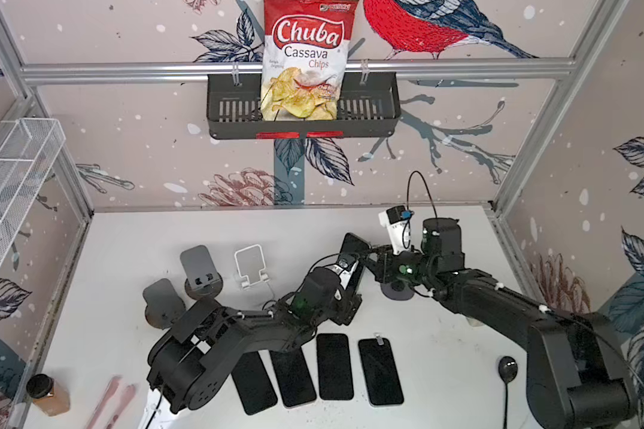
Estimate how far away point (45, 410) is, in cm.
84.3
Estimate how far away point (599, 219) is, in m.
0.889
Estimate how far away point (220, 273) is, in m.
1.086
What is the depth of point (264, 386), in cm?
91.2
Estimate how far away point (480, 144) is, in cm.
112.5
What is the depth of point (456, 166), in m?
1.185
